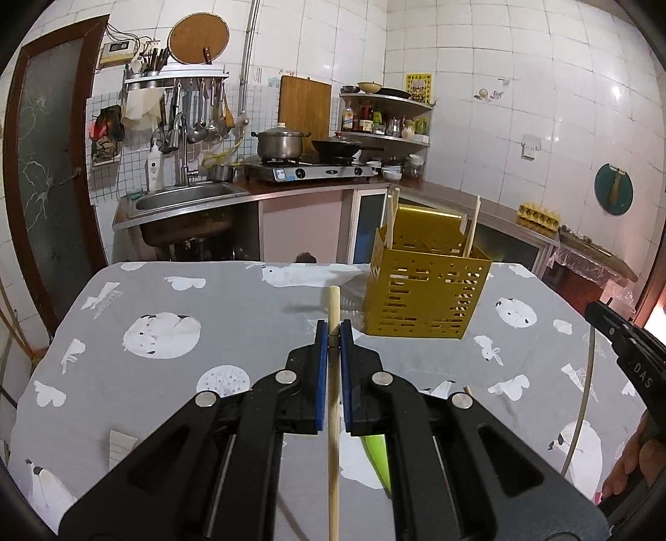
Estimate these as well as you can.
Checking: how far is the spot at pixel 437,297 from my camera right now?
31.4 centimeters.

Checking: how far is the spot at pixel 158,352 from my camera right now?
25.7 centimeters.

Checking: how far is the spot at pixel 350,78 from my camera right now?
168.3 centimeters.

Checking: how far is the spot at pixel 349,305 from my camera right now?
39.9 centimeters.

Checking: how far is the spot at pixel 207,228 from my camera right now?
99.5 centimeters.

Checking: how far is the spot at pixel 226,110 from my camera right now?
118.3 centimeters.

